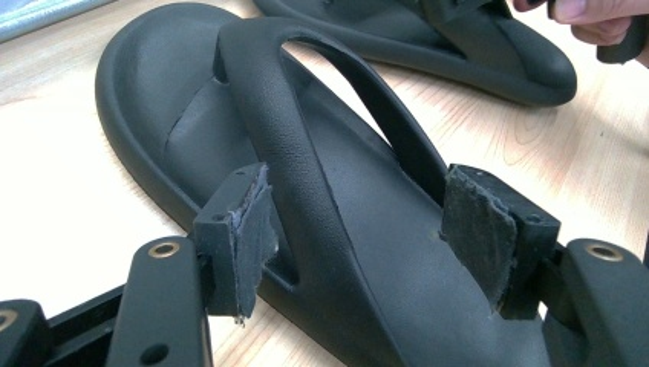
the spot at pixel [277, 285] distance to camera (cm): 13.9
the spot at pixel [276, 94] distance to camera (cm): 13.6
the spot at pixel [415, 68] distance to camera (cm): 25.8
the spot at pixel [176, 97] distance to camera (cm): 17.3
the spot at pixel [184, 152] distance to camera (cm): 16.1
